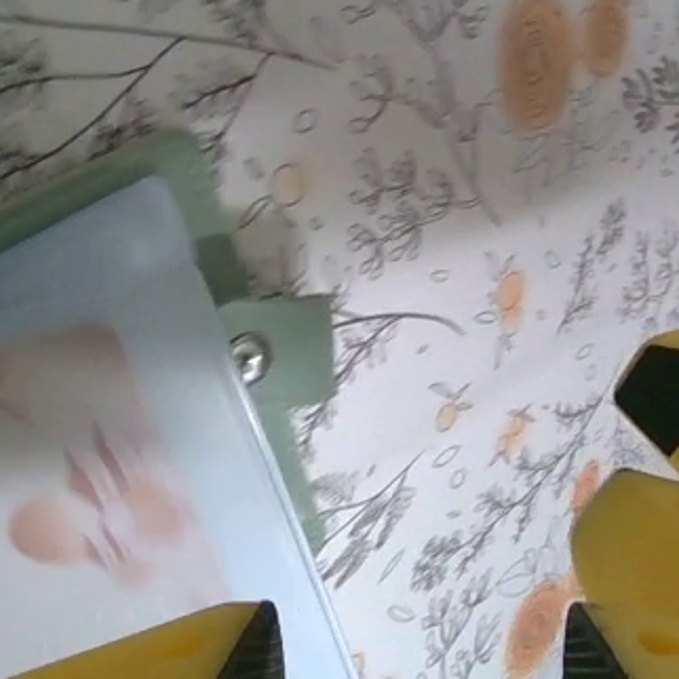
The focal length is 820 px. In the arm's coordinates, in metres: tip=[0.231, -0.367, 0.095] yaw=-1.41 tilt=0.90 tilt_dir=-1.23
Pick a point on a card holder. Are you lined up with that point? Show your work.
Card holder: at (43, 424)
Going straight down, the gripper lands at: (73, 460)
Offset right in the picture ≈ -0.005 m
Offset up in the picture ≈ 0.009 m
Picture right, in the arm's axes = (cos(yaw), sin(yaw)) = (cos(-1.41), sin(-1.41)) = (0.160, -0.987)
Picture up, in the arm's axes = (-sin(yaw), cos(yaw)) = (0.987, 0.160)
Move = offset right × picture right + offset up × picture up = -0.005 × (0.160, -0.987) + 0.009 × (0.987, 0.160) = (0.008, 0.006) m
Goal = tip + move = (0.231, -0.367) + (0.008, 0.006) = (0.239, -0.361) m
Distance to move = √(0.008² + 0.006²) = 0.010 m
Lined up (within 0.02 m)? 0.010 < 0.02, so yes
